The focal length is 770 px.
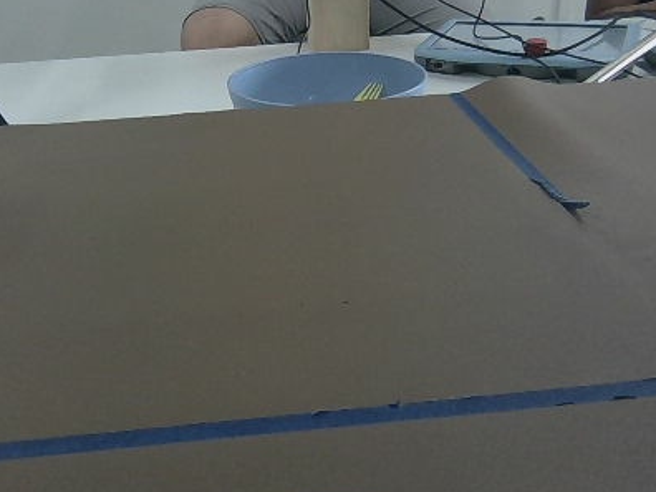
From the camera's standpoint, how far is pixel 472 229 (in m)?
0.441

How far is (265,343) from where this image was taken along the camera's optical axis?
1.146 ft

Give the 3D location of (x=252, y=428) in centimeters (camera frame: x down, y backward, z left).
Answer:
(7.0, -30.1, 2.9)

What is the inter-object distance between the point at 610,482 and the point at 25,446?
212 millimetres

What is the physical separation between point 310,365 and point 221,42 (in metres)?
1.060

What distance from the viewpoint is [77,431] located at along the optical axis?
0.301m

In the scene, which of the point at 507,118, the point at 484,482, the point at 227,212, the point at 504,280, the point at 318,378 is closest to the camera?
the point at 484,482

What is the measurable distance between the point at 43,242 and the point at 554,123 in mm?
379

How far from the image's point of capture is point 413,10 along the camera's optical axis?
56.67 inches

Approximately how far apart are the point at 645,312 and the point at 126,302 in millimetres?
247

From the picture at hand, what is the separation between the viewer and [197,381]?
326 mm

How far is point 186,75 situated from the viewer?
3.706 ft

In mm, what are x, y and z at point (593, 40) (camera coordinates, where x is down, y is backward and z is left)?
(-293, -1101, -378)

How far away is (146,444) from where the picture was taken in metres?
0.294

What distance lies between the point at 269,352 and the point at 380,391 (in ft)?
0.180

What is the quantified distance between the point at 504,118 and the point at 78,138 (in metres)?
0.335

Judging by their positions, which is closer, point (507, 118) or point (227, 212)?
point (227, 212)

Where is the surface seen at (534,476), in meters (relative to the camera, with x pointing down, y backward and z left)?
(0.079, -0.277, -0.071)

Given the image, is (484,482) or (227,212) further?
(227,212)

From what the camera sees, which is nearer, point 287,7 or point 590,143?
point 590,143

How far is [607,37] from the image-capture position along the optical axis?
1105mm

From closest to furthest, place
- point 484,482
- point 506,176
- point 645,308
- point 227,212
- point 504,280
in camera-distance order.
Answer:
1. point 484,482
2. point 645,308
3. point 504,280
4. point 227,212
5. point 506,176

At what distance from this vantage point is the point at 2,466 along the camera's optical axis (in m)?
0.284
